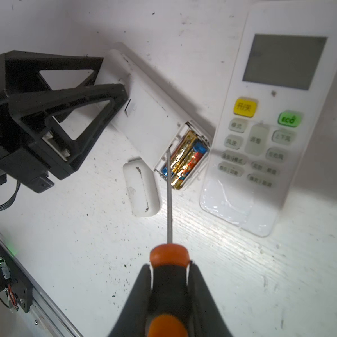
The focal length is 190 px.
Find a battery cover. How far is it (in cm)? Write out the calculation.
Location: (142, 186)
Opposite edges: (134, 159), (148, 216)
Span in pixels = √((148 - 134)² + (216 - 159)²) = 59 px
Real span ≈ 5.5 cm
Depth = focal length · real span / span in pixels = 190 · 5.5 / 59 = 17.7 cm
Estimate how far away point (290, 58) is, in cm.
10.5
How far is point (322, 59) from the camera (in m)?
0.098
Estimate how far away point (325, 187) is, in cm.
11.7
